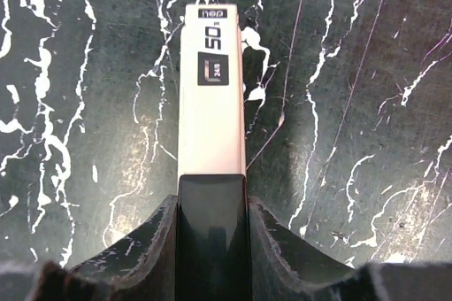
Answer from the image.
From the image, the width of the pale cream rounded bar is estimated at 2.6 cm.
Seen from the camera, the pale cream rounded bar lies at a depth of 14.4 cm.
